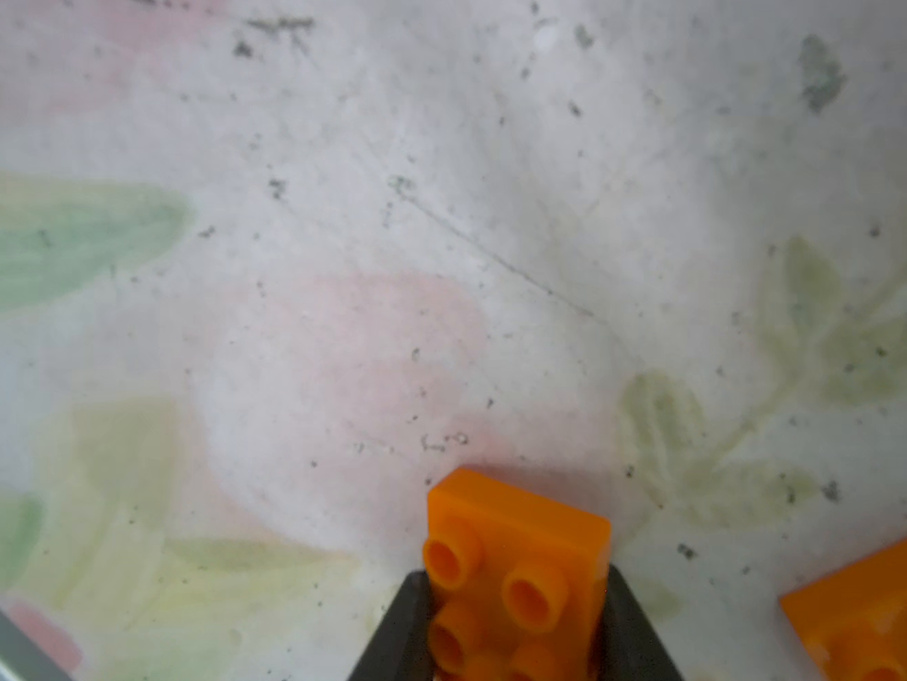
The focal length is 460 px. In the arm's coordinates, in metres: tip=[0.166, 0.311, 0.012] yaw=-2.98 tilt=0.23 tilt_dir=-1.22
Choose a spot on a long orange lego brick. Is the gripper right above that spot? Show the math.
Long orange lego brick: at (520, 556)
Spot straight below the gripper: (508, 596)
Error right in the picture ≈ 0.002 m
Error up in the picture ≈ 0.020 m
Picture right, in the arm's axes = (cos(yaw), sin(yaw)) = (cos(-2.98), sin(-2.98)) = (-0.987, -0.161)
Picture up, in the arm's axes = (-sin(yaw), cos(yaw)) = (0.161, -0.987)
Move = error right × picture right + error up × picture up = 0.002 × (-0.987, -0.161) + 0.020 × (0.161, -0.987) = (0.001, -0.020) m
Target = tip + move = (0.166, 0.311) + (0.001, -0.020) = (0.167, 0.291) m
Distance to move = √(0.001² + (-0.020)²) = 0.02002 m
Lined up (within 0.02 m)? 0.02002 ≥ 0.02, so no
